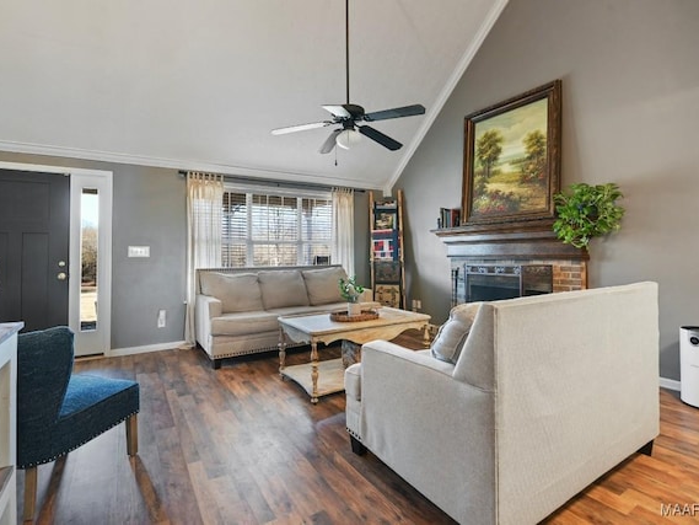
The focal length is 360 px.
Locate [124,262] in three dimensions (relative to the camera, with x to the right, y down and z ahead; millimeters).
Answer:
(-2665, 0, 4186)

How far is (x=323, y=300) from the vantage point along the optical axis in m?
4.75

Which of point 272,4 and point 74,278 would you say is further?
point 74,278

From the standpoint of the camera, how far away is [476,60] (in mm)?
4574

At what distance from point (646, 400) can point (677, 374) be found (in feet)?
5.10

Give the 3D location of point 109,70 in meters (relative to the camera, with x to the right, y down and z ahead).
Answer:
(-2.26, -1.80, 3.33)

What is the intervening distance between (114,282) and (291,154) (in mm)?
2721

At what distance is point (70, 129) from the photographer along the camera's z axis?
12.3 ft

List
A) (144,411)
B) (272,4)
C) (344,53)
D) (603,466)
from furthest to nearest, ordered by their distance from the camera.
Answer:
(344,53), (272,4), (144,411), (603,466)

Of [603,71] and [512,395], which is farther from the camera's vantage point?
[603,71]

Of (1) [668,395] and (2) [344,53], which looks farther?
(2) [344,53]

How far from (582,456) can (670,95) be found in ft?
10.2

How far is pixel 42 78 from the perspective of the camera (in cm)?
322

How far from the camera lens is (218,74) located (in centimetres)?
366

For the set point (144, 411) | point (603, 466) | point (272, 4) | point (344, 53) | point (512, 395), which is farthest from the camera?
point (344, 53)

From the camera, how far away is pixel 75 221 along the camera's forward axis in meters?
3.97

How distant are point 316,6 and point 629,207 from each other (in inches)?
136

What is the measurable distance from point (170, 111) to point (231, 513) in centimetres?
388

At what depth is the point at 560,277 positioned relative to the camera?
3.67 metres

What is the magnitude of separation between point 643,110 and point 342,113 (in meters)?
2.67

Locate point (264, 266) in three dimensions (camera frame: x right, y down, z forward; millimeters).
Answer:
(-1227, 53, 5121)

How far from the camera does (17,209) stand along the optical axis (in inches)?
146

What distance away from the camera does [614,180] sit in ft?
10.9
